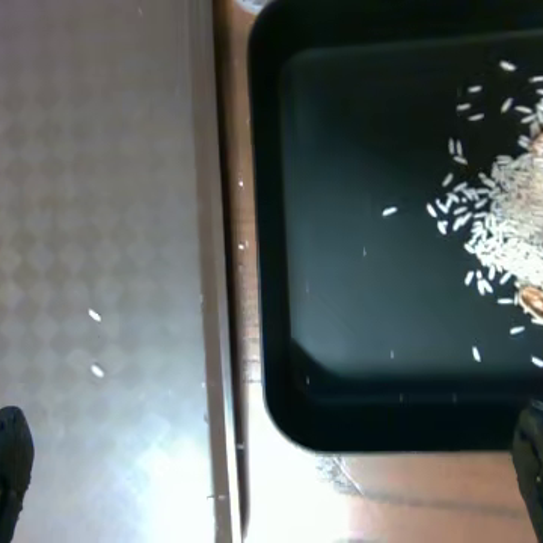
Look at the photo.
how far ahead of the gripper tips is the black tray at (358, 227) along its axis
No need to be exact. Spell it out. fifteen centimetres
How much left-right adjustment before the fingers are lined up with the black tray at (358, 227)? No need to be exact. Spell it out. right four centimetres
